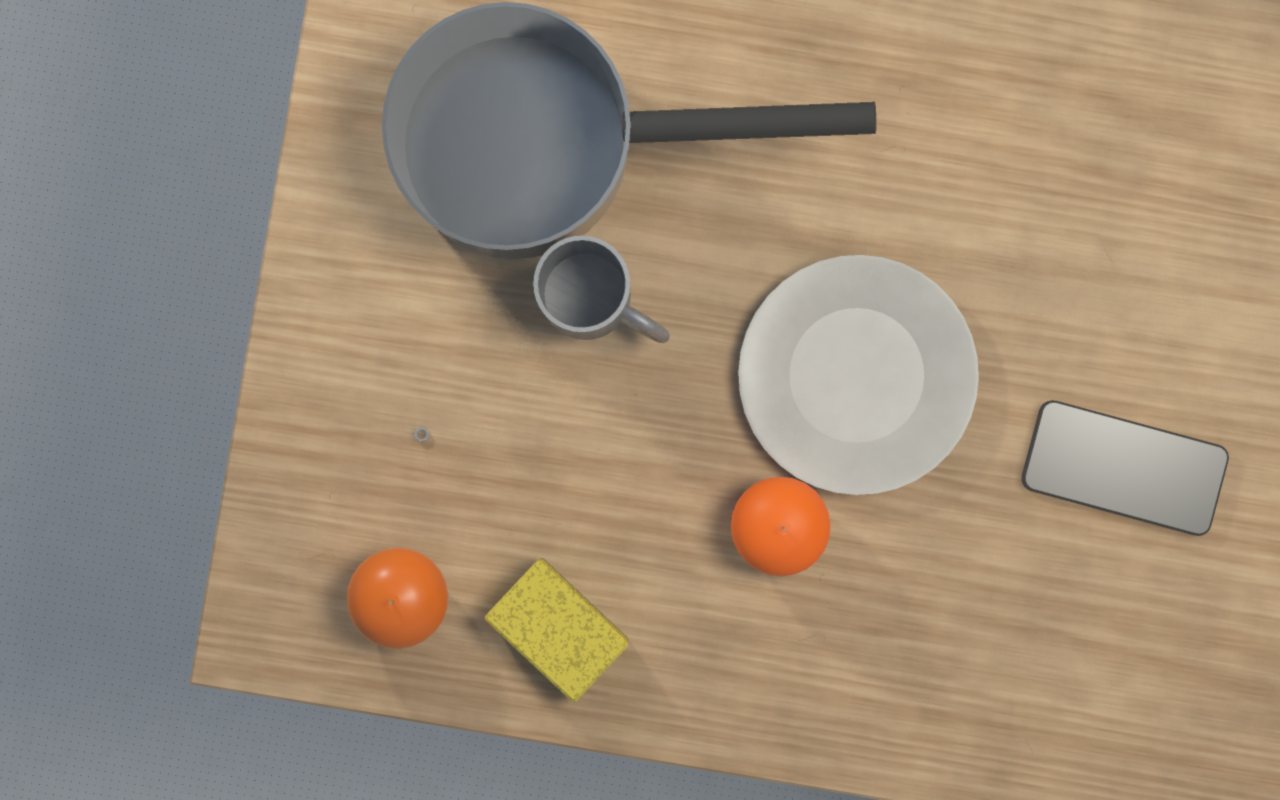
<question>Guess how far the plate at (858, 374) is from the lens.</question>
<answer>It's roughly 1.50 m from the lens.</answer>
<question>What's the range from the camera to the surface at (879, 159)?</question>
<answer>The surface at (879, 159) sits about 1.51 m away.</answer>
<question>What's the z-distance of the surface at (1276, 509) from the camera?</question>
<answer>1.50 m.</answer>
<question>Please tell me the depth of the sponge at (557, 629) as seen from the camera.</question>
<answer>Somewhere near 1.46 m.</answer>
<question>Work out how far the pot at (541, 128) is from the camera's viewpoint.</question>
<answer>Depth: 1.50 m.</answer>
